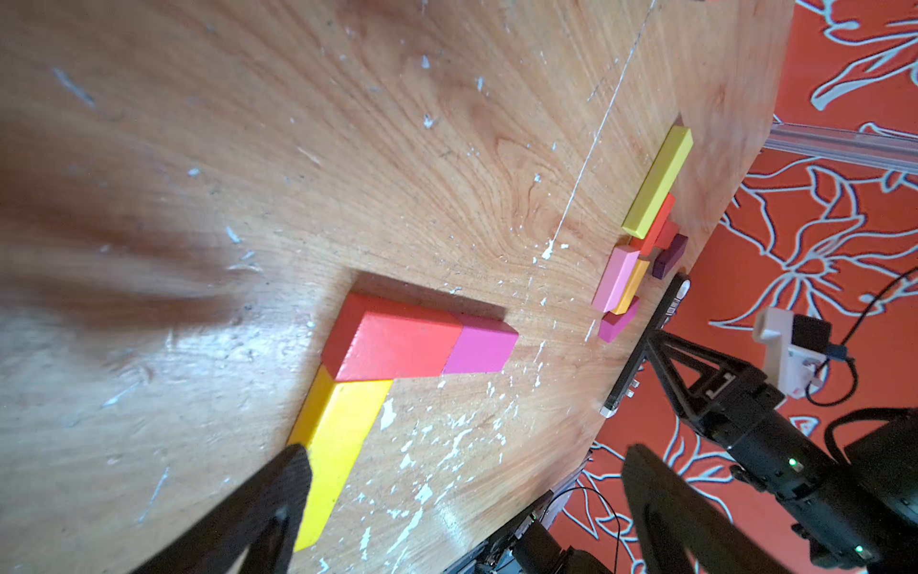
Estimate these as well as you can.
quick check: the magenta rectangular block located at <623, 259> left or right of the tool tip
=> Right.
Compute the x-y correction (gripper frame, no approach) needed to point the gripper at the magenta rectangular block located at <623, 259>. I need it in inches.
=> 5.7 inches right; 1.2 inches down.
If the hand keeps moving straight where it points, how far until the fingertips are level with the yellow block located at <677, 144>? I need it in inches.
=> ~8.9 inches.
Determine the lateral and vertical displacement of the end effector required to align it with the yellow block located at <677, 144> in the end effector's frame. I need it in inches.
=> 7.1 inches right; 2.3 inches up.
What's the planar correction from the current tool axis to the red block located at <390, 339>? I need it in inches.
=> 1.2 inches left; 0.2 inches up.
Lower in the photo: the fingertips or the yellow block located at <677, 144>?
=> The fingertips.
